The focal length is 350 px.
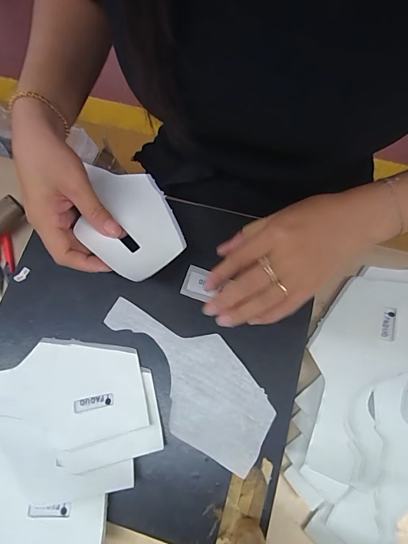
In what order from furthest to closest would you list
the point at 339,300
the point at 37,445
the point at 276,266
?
the point at 339,300
the point at 37,445
the point at 276,266

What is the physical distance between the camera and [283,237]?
27.2cm

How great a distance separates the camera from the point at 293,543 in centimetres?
30.9

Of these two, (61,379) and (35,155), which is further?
(61,379)

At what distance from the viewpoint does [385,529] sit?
0.950 feet

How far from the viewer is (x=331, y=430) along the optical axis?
301mm

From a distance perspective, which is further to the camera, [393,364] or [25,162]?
[393,364]

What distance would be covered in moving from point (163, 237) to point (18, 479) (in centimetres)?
24.4

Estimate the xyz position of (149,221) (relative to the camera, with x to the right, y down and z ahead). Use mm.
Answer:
(-53, -49, 337)

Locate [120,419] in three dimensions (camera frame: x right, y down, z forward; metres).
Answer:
(-0.075, 0.131, 0.309)

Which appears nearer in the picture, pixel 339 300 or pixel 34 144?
pixel 34 144

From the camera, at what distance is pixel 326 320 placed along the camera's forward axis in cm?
35.2

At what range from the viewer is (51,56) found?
320mm

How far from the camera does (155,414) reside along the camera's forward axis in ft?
1.021

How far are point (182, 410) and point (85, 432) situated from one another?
3.42 inches

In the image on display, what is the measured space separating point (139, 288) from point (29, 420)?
15.3 cm

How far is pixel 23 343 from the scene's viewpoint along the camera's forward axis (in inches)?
13.39

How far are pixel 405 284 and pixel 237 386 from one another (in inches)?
7.92

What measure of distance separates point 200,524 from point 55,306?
0.237m

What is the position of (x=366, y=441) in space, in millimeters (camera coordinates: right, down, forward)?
(138, 144, 295)

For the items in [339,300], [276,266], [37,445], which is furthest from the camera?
[339,300]

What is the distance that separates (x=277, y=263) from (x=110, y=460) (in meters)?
0.218

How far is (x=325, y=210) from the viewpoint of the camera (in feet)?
0.940
